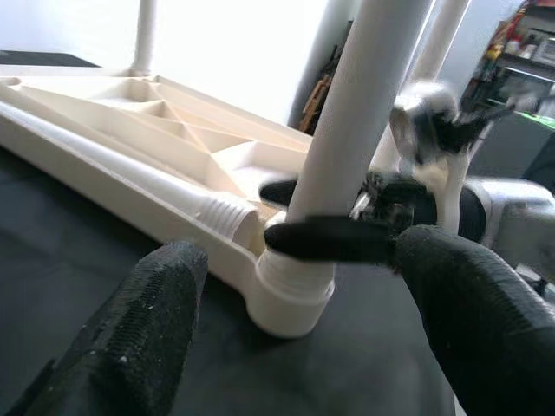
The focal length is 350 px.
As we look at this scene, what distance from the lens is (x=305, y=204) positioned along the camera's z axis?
0.667ft

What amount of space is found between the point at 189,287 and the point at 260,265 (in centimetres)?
14.4

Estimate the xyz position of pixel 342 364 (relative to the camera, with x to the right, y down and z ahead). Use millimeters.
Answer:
(40, 102, 231)

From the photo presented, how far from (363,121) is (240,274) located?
0.447ft

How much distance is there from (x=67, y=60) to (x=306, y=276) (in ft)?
2.493

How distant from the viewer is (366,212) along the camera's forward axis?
219 millimetres

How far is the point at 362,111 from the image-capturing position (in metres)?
0.173

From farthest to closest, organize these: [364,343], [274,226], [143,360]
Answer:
[364,343] → [274,226] → [143,360]

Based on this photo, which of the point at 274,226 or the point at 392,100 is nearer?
the point at 392,100

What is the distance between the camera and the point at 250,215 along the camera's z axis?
0.818 feet

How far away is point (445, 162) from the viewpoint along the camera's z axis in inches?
7.86

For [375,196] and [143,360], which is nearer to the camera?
[143,360]

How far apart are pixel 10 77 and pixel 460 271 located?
20.26 inches

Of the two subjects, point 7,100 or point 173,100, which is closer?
point 7,100

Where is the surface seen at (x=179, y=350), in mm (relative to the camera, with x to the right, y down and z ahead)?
(-22, 31, 76)

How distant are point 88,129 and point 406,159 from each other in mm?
308

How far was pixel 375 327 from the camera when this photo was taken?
271 mm

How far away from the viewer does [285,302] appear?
22.3 centimetres

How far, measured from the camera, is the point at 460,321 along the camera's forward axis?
0.232 ft

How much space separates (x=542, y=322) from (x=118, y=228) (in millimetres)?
289

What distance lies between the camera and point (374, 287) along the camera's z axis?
31.5cm

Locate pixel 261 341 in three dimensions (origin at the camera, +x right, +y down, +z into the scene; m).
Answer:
(-0.013, 0.086, 0.228)

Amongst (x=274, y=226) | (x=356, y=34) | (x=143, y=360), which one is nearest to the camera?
(x=143, y=360)
